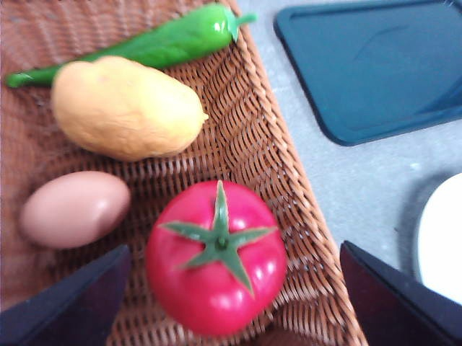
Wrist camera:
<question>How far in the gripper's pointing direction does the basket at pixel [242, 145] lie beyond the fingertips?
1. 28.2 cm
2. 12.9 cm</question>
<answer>2.</answer>
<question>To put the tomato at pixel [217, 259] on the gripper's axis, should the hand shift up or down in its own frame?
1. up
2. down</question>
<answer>2.</answer>
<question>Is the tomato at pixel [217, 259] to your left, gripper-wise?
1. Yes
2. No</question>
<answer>1.</answer>
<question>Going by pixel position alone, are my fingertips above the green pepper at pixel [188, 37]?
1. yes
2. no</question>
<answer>2.</answer>
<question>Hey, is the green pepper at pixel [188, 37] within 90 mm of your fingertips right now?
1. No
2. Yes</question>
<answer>1.</answer>
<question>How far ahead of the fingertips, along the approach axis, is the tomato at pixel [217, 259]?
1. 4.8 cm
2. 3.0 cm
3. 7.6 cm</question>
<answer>2.</answer>
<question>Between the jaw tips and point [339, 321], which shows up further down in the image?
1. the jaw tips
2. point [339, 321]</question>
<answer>2.</answer>
